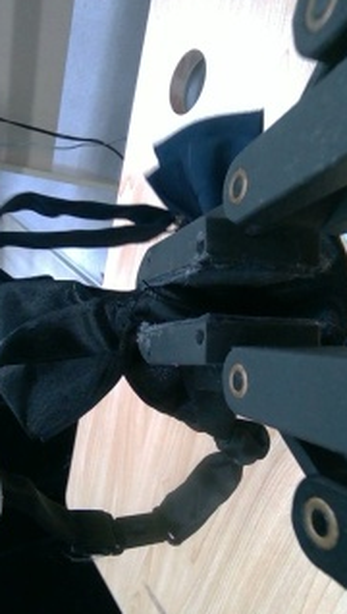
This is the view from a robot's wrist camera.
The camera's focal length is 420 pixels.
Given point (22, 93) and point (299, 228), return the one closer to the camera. Point (299, 228).
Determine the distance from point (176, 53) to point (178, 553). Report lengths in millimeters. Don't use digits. Four hundred forty-nine millimetres.
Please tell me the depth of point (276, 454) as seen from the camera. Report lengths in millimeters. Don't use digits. Two hundred eighty-nine millimetres.
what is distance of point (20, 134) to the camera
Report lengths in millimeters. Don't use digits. One thousand three hundred nineteen millimetres.
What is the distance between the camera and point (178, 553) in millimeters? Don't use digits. Three hundred seventy-three millimetres.
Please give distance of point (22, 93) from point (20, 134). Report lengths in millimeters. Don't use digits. One hundred eleven millimetres.
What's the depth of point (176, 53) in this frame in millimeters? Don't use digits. Three hundred eighty-three millimetres.
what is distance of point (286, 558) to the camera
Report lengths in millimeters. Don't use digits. Two hundred eighty millimetres.
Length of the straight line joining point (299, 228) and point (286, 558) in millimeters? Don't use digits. Two hundred eighty millimetres.
